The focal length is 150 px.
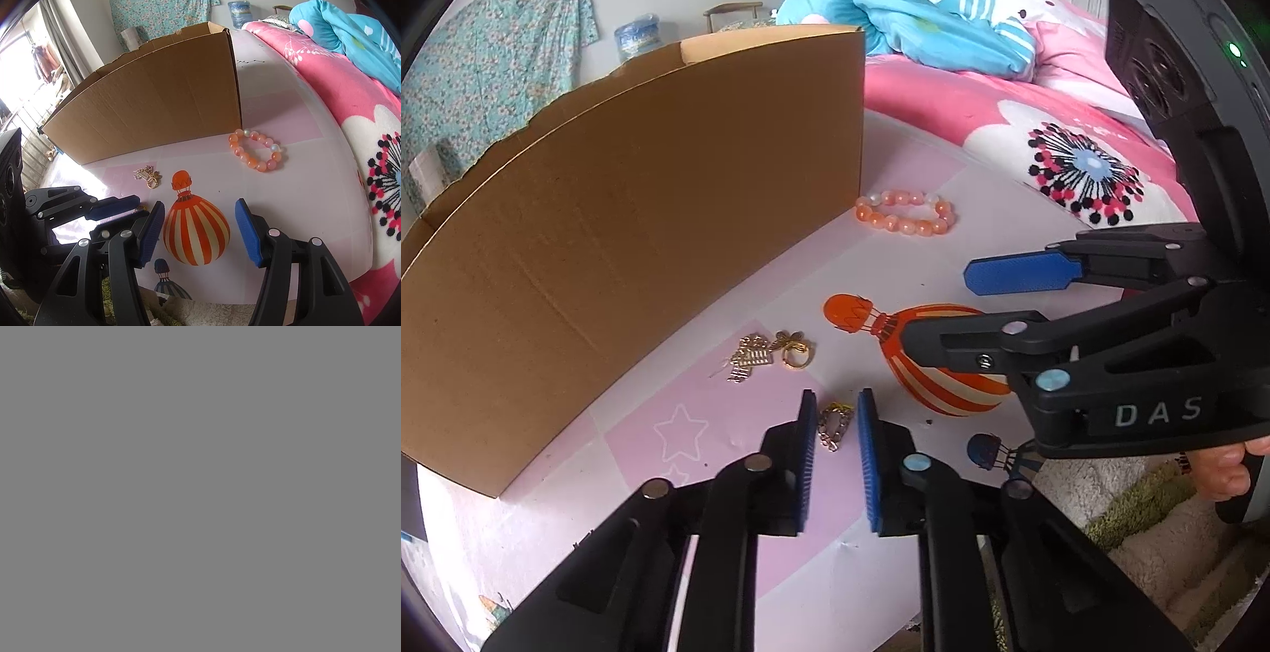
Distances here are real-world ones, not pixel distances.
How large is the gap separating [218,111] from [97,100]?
0.128 metres

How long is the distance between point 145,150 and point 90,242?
150 mm

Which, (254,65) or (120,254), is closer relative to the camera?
(120,254)

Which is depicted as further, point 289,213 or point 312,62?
point 312,62

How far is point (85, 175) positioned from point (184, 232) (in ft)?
0.689

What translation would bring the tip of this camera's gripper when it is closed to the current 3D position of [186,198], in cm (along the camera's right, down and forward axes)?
(-1.3, -0.6, 1.5)

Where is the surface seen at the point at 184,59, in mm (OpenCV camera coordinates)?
(-11, -83, 99)

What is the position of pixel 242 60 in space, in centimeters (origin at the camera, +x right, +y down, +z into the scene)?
(10.0, -23.9, 27.9)

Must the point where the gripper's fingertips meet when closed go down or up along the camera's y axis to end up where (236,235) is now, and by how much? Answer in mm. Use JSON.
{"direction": "down", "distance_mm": 19}

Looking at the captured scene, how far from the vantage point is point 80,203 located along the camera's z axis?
0.104 m

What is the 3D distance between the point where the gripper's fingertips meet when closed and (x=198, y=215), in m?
0.008

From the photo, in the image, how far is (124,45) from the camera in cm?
137.2

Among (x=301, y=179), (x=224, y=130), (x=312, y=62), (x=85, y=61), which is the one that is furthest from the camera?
(x=85, y=61)

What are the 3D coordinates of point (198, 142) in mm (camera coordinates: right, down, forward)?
(0, -28, 179)

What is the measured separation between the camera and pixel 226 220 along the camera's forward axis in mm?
122

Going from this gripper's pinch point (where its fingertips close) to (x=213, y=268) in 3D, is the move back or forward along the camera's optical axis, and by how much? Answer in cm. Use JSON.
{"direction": "back", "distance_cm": 2.7}

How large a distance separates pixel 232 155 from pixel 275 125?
0.208 feet

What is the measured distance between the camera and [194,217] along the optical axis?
0.430 ft

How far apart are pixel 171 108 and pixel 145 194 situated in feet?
0.309

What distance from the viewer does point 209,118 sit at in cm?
15.4

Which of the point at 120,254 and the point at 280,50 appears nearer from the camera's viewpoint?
the point at 120,254

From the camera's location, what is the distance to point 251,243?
7.6 centimetres

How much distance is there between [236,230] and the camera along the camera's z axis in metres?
0.115

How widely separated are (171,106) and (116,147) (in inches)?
4.28

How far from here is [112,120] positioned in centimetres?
15.0

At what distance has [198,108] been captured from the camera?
14.2 cm

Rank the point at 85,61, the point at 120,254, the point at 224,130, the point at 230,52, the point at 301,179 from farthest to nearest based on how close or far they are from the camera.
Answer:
the point at 85,61 → the point at 224,130 → the point at 301,179 → the point at 230,52 → the point at 120,254
